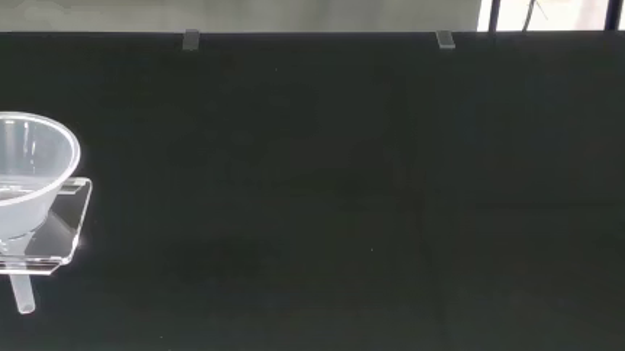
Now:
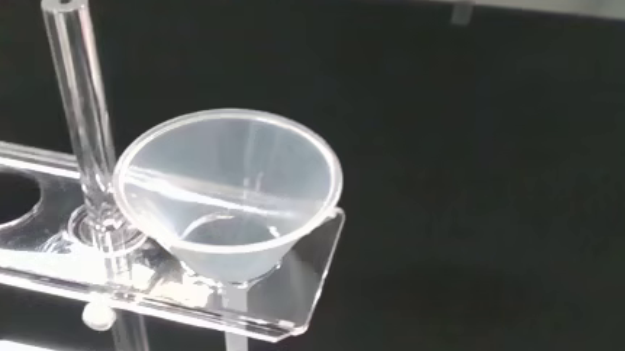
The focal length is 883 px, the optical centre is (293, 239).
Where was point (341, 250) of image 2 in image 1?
[113, 239]
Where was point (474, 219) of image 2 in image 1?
[220, 200]
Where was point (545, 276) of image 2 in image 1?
[279, 233]
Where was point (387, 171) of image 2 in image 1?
[145, 173]
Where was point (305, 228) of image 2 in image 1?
[56, 182]
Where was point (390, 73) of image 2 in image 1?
[139, 96]
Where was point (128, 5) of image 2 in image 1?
out of view
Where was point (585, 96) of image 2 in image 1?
[298, 96]
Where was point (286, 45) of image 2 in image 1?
[44, 83]
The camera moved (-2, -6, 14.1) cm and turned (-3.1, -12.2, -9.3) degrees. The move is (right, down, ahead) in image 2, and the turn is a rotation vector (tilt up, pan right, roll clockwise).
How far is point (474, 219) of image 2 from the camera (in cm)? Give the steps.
Same point in image 1: (220, 200)
Lens distortion: small
With the camera's turn undone = (220, 200) rotated by (3.1, 12.2, 9.3) degrees = (419, 156)
Parallax in y = 156 - 219 = -63 px
Pixels from centre = 156 - 239 = -83 px
Depth = (focal length * move down - pixels from centre * move ahead) / parallax = (883 * (-6) - (-83) * 14.1) / (-63) = (-5298 - (-1170.3)) / (-63) = -4127.7 / (-63) = 65.5 cm
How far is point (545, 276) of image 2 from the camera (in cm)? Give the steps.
Same point in image 1: (279, 233)
Lens distortion: small
With the camera's turn undone = (279, 233) rotated by (3.1, 12.2, 9.3) degrees = (474, 198)
Parallax in y = 198 - 276 = -78 px
Pixels from centre = 198 - 239 = -41 px
Depth = (focal length * move down - pixels from centre * move ahead) / parallax = (883 * (-6) - (-41) * 14.1) / (-78) = (-5298 - (-578.1)) / (-78) = -4719.9 / (-78) = 60.5 cm
